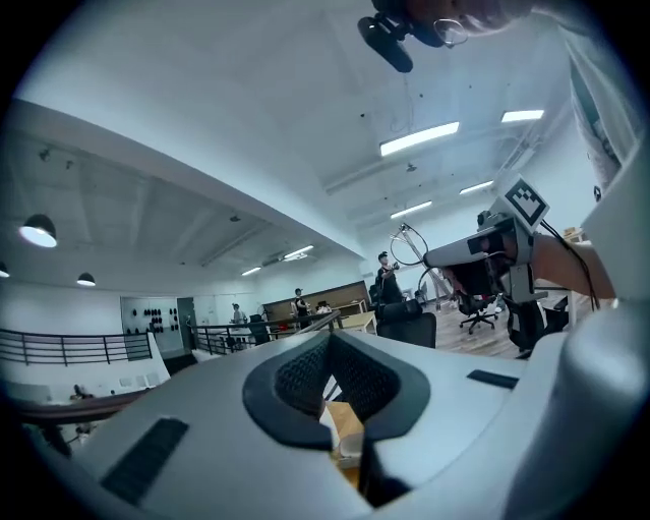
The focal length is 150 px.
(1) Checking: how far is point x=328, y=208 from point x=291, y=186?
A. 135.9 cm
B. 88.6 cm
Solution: A.
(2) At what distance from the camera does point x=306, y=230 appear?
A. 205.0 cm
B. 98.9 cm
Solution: A.
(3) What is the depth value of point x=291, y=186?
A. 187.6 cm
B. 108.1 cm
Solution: A.
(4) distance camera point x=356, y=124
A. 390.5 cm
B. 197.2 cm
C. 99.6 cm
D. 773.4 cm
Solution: B.
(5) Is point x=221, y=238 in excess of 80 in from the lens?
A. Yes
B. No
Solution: A.
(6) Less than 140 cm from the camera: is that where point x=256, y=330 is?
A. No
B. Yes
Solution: A.
